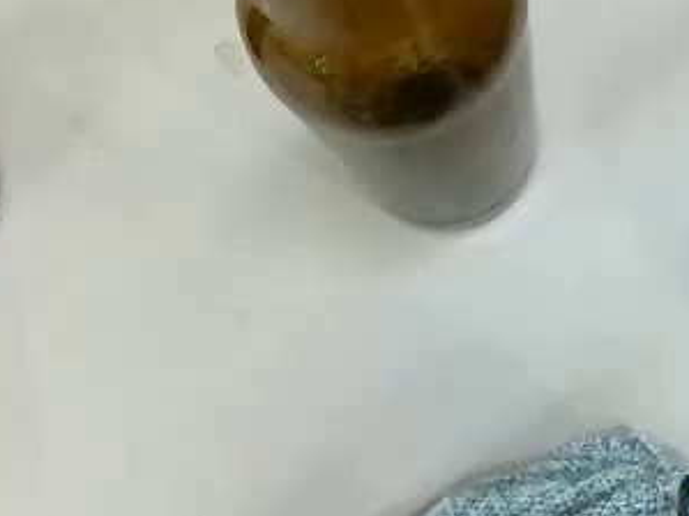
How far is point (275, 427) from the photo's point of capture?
9.77 inches

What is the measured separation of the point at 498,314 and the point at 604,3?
103 millimetres

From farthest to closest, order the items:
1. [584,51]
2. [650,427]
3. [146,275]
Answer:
[146,275], [584,51], [650,427]

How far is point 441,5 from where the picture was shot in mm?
134

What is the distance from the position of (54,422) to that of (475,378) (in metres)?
0.140

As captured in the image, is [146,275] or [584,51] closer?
[584,51]

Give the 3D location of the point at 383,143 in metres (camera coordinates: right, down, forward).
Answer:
(0.007, -0.022, 0.158)

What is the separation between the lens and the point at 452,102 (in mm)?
149

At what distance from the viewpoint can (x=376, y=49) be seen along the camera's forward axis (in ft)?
0.451

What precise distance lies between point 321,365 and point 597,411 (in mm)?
82

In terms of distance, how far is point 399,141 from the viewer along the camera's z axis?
15.7cm

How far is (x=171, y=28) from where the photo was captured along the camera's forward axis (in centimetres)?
27.8

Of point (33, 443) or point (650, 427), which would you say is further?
point (33, 443)

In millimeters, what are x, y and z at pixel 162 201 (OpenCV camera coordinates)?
(-59, -19, 269)

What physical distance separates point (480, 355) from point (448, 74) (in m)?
0.114

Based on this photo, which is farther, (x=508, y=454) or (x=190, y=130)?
(x=190, y=130)

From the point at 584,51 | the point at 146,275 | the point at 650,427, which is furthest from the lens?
the point at 146,275

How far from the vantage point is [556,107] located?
0.799 feet

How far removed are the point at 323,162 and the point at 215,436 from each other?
0.091 metres

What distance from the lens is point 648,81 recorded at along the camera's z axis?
0.238 meters

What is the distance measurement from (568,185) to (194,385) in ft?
0.424

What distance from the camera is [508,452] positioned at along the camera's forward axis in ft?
0.760

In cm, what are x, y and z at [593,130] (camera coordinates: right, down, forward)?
(7.4, -3.9, 24.0)
